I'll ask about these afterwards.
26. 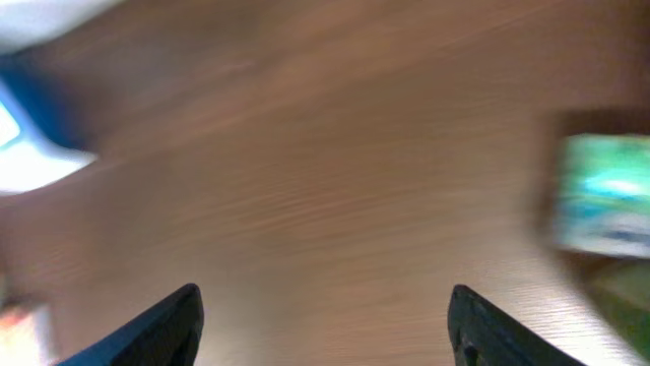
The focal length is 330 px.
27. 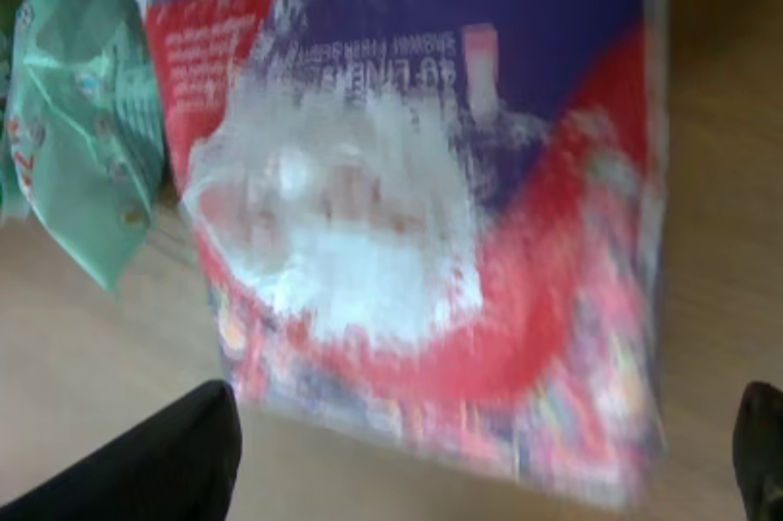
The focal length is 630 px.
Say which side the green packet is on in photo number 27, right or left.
Left
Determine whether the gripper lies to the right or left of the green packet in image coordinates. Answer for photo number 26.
Left
